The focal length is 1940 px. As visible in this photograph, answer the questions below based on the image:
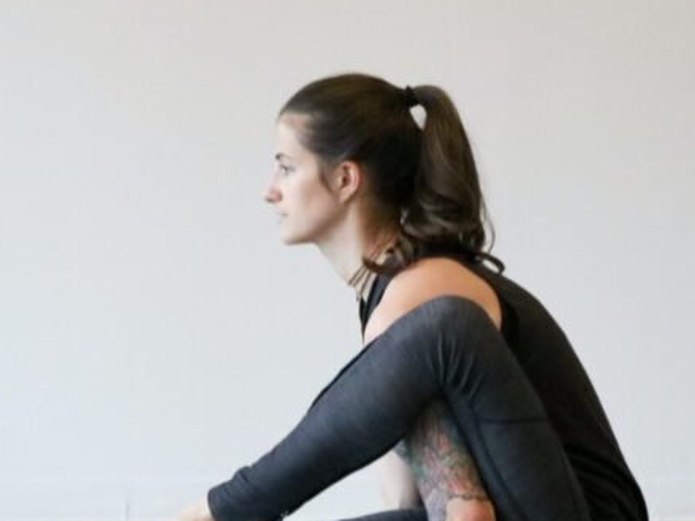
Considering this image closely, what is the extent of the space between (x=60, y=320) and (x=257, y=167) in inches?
23.6

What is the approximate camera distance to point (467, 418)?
7.78ft

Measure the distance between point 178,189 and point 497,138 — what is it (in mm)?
776

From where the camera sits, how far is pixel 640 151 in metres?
4.64

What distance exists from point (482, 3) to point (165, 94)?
31.0 inches

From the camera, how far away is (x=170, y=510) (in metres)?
4.65

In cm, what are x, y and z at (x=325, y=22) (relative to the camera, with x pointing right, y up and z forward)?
(-5, 57, 465)

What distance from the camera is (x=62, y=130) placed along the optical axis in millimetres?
4645

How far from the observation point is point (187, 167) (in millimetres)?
4661

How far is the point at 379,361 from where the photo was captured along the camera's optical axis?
7.64ft

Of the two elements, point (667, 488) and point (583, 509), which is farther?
point (667, 488)

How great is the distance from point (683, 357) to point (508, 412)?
237 cm

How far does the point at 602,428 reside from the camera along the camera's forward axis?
2549 millimetres

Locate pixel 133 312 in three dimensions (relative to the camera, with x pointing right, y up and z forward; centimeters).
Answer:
(-51, -13, 467)

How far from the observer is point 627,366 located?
4.65 meters

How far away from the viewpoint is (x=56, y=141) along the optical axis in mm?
4644

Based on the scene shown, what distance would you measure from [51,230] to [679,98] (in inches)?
60.5

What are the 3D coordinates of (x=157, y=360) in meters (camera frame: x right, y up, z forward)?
(-0.46, -0.24, 4.68)

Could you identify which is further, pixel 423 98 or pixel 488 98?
pixel 488 98

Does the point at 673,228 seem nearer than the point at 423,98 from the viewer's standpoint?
No

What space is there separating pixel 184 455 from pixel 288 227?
2.21 m
